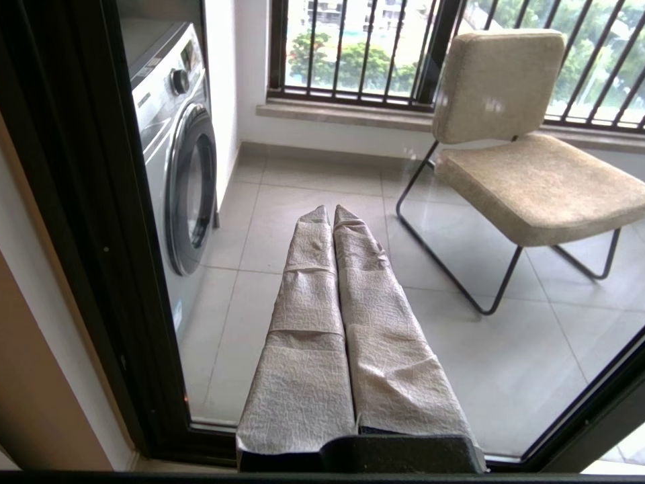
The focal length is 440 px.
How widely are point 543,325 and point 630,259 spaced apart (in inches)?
25.38

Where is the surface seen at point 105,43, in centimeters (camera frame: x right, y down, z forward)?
(-24.0, -22.0, 47.5)

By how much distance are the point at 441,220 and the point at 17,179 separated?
1.717 m

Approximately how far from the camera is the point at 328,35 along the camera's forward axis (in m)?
2.023

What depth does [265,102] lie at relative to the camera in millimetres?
2112

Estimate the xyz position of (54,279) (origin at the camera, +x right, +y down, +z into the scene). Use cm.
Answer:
(-40.5, 5.7, 63.7)

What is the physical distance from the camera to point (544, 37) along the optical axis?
5.352 feet

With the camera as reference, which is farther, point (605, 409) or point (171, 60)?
point (171, 60)

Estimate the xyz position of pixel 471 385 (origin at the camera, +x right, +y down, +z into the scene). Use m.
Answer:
(0.461, 0.448, 1.381)

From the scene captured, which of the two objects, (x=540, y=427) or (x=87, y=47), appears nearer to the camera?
(x=87, y=47)

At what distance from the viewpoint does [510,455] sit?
1.186m

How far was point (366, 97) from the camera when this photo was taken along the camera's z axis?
7.213 ft

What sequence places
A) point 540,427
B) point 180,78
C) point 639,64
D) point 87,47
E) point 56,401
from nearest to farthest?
point 87,47, point 56,401, point 180,78, point 540,427, point 639,64

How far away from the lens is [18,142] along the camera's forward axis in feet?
1.644

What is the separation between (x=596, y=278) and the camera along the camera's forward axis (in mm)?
1812

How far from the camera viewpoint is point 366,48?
2.058m

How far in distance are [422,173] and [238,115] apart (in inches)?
35.87

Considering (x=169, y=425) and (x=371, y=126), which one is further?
(x=371, y=126)

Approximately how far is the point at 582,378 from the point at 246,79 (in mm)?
1759

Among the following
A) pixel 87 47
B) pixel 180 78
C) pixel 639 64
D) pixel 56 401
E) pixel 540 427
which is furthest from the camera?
pixel 639 64

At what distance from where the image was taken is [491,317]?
1.606 meters

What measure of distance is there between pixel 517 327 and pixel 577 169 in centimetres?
62.6

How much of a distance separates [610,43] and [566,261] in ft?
3.183
